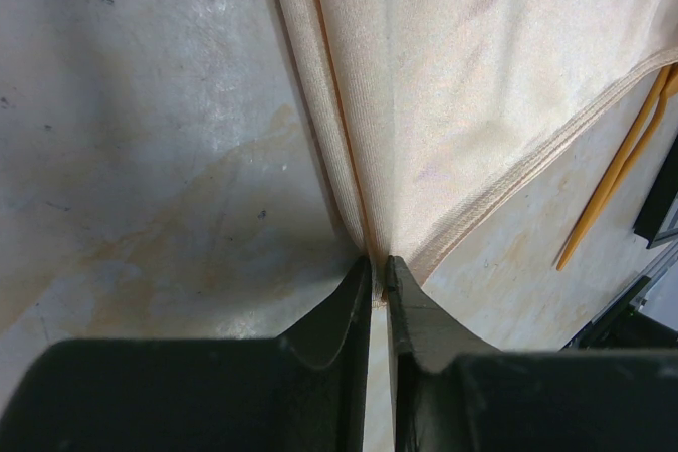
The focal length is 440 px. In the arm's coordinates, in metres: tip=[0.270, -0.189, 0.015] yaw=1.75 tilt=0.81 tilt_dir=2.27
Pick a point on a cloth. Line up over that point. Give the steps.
Cloth: at (463, 65)
Where the gripper would land: (377, 267)
Offset right in the image ≈ 0.038 m
Offset up in the image ≈ 0.062 m
Image right, in the arm's axes = (cos(yaw), sin(yaw)) = (cos(1.75), sin(1.75)) = (-0.178, 0.984)
Image up, in the arm's axes = (-sin(yaw), cos(yaw)) = (-0.984, -0.178)
Move = offset right × image right + offset up × image up = 0.038 × (-0.178, 0.984) + 0.062 × (-0.984, -0.178) = (-0.068, 0.026) m
Target = tip + move = (0.270, -0.189) + (-0.068, 0.026) = (0.202, -0.163) m
Length of the move = √((-0.068)² + 0.026²) = 0.073 m
Already lined up (within 0.02 m)? 0.073 ≥ 0.02, so no
